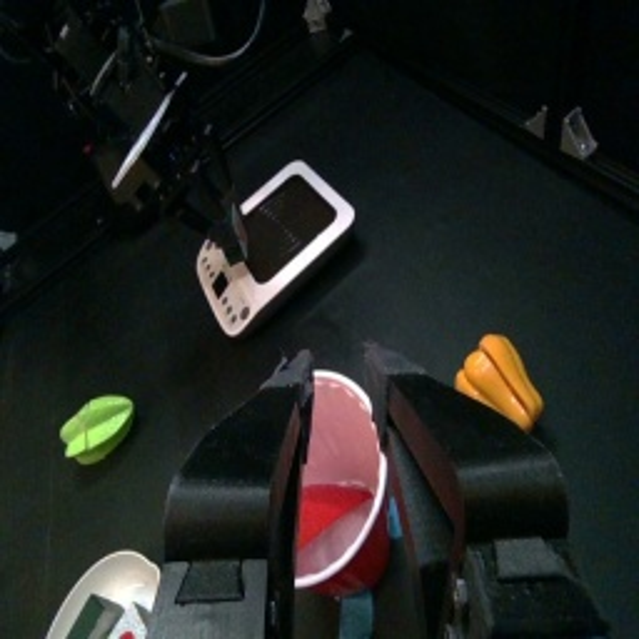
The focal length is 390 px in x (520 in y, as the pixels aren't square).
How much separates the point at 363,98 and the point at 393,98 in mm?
56

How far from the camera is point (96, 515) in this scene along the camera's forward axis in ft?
1.397

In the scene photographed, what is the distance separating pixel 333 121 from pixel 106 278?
0.436 meters

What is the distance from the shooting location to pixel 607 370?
338mm

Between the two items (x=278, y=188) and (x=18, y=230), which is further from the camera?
(x=18, y=230)

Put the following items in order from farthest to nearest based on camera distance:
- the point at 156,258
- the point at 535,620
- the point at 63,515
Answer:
1. the point at 156,258
2. the point at 63,515
3. the point at 535,620

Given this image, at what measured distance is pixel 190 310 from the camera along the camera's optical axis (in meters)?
0.549

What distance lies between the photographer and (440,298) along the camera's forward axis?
43.0 centimetres

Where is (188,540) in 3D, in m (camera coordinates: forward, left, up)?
(0.057, 0.019, -0.024)

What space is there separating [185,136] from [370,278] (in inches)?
9.25

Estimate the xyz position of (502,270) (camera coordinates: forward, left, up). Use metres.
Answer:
(0.423, -0.196, 0.038)

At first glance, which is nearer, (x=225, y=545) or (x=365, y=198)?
(x=225, y=545)

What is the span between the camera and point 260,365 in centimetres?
45.7

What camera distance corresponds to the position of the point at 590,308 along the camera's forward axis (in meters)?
0.372

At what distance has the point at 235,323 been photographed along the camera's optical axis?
46.8 centimetres

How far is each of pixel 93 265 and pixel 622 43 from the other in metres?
0.783

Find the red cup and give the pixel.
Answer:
(335, 490)

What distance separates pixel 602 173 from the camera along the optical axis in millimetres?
431
